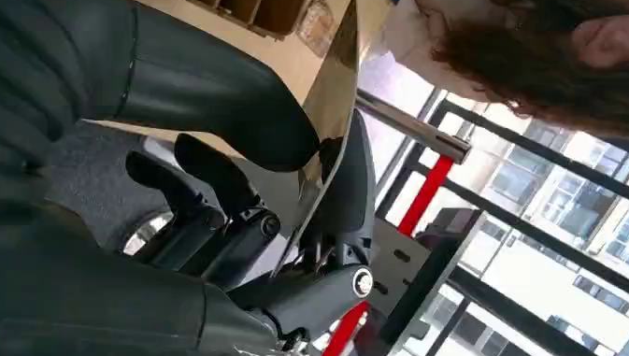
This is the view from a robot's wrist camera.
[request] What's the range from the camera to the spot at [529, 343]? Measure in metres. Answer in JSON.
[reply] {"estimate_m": 2.90}
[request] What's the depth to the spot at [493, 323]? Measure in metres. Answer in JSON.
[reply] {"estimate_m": 3.05}
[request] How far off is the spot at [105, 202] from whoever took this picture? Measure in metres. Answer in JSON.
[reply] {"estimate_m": 1.39}
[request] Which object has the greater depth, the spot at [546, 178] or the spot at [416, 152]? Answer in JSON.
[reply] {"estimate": "spot at [416, 152]"}
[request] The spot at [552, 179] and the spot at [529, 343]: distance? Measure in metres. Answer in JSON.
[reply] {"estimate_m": 1.25}
